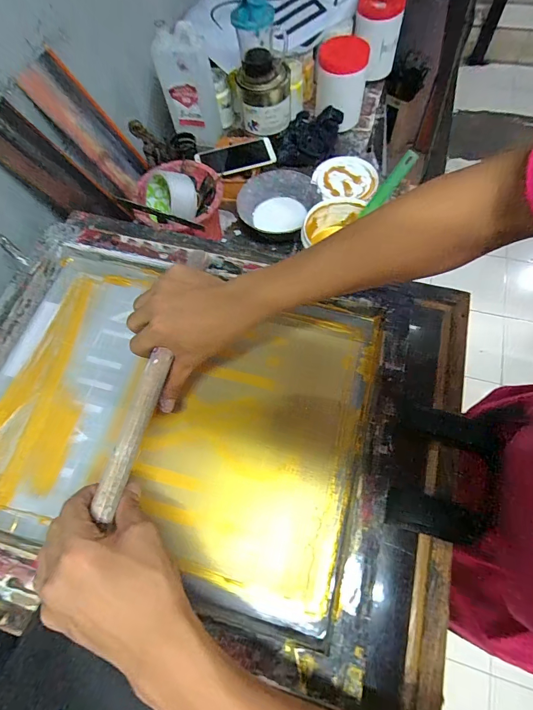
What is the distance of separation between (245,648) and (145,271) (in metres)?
0.444

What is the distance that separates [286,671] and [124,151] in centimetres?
81.4

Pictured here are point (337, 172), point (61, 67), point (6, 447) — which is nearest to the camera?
point (6, 447)

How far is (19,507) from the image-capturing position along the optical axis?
378 millimetres

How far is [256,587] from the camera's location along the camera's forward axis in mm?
342

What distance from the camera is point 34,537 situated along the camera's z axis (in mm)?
365

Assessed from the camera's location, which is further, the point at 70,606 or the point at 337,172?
the point at 337,172

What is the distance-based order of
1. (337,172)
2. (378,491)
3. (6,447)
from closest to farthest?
(378,491) < (6,447) < (337,172)

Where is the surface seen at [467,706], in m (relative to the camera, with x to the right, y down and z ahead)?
(0.592, 1.035, 1.039)

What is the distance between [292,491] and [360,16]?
0.990 m

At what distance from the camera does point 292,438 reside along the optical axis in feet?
1.321

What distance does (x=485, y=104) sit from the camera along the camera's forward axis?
202.0 cm

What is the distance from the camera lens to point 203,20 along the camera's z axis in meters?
0.803

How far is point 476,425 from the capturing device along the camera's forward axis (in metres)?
0.398

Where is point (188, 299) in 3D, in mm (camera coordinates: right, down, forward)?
(-71, -51, 323)

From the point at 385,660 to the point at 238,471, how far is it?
21.9 centimetres

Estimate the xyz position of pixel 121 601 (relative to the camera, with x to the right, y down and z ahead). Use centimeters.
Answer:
(-9.5, 16.2, 23.2)

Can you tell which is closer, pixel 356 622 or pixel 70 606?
pixel 70 606

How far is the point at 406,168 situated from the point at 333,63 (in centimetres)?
39.2

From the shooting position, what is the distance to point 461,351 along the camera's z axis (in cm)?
45.3

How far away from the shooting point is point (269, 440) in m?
0.405

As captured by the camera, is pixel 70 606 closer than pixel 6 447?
Yes

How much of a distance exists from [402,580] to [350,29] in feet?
3.431
